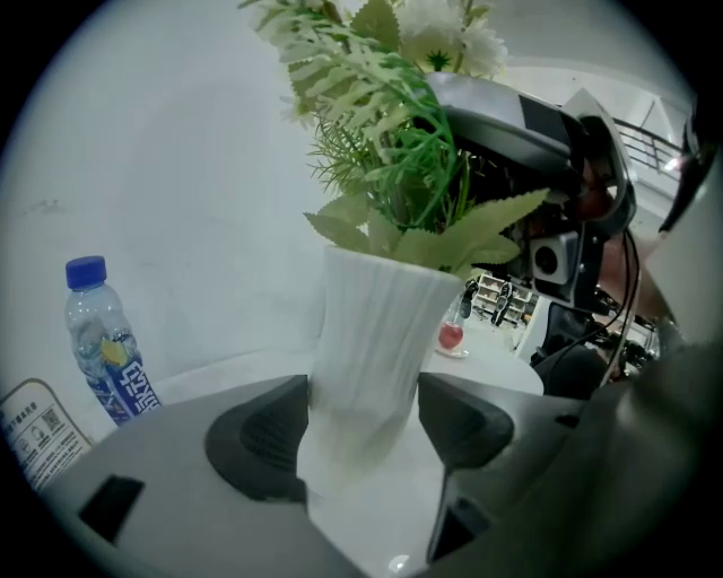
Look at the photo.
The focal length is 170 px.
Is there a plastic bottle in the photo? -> Yes, a clear plastic bottle stands on the left side.
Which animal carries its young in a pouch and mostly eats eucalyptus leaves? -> The koala carries its young in a pouch and mostly eats eucalyptus leaves.
For this image, is the white ribbed vase at (379, 327) less than 3 cm away from the camera? True or false? -> false
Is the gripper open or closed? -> The gripper is partly open, with its two dark jaws on either side of the vase.
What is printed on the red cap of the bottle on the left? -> The cap of that bottle is blue, not red, and no print can be made out on it.
